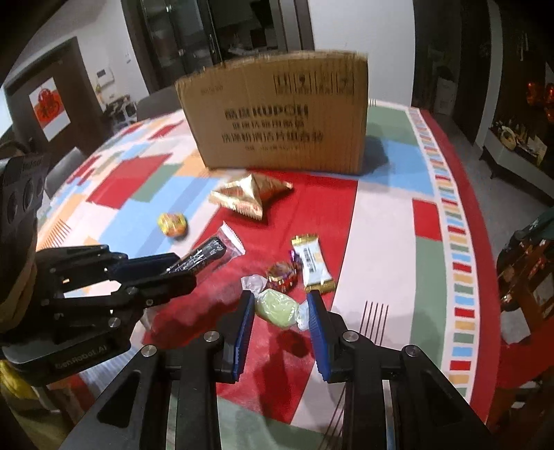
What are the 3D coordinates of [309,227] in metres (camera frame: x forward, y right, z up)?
(0.218, 0.030, 0.011)

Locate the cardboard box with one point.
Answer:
(277,114)

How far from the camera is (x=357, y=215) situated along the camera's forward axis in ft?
0.717

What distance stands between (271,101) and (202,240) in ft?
0.566

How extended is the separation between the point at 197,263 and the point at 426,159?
1.154 ft

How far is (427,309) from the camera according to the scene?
5.71 inches

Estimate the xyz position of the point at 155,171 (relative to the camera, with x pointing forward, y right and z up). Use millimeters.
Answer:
(362, -249, 135)

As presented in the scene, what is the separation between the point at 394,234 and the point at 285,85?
7.52 inches

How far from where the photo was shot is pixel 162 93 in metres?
0.711

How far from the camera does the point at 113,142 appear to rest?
27.43 inches

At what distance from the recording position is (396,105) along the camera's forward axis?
0.428 meters

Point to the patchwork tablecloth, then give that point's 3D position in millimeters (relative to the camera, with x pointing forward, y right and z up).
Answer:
[381, 222], at (208, 107, 17)

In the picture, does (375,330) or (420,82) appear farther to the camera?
(420,82)

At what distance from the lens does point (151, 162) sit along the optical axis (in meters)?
0.401

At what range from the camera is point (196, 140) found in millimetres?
271

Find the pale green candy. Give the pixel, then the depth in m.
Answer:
[277, 308], 0.115 m

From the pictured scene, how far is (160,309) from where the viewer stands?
7.18 inches

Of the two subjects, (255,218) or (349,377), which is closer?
(349,377)

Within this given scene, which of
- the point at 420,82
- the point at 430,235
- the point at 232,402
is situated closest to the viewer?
the point at 232,402

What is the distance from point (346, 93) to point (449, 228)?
0.610 feet
